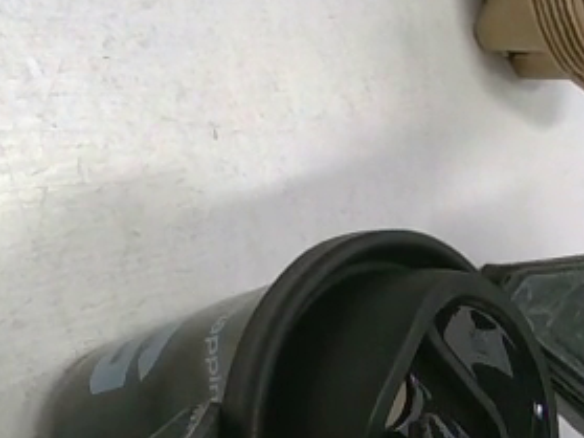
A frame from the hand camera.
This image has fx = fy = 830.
(1) Say how far point column 289, row 313 is from point column 88, row 162.
a) 57 mm b) 29 mm c) 215 mm d) 111 mm
Solution: d
(2) Distance, point column 296, row 151 to point column 248, row 17?
a) 8 mm b) 48 mm c) 27 mm d) 15 mm
Solution: b
(3) Is point column 289, row 313 farther from the camera than point column 296, row 151?
a) Yes b) No
Solution: b
